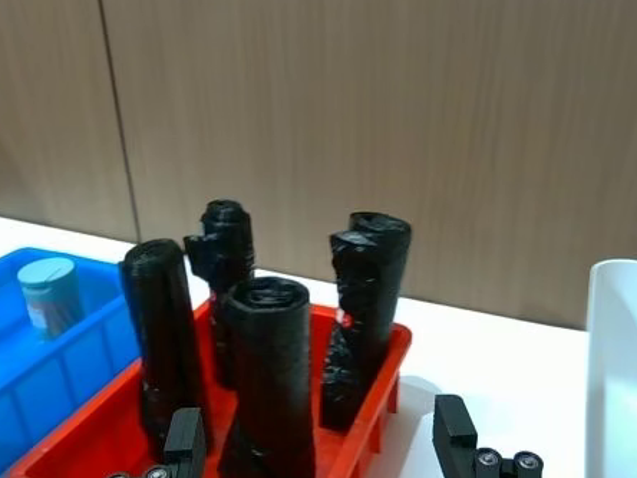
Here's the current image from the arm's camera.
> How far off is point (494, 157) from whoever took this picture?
approximately 53.0 centimeters
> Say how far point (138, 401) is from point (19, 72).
approximately 53.5 centimeters
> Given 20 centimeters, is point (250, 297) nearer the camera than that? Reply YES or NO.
NO
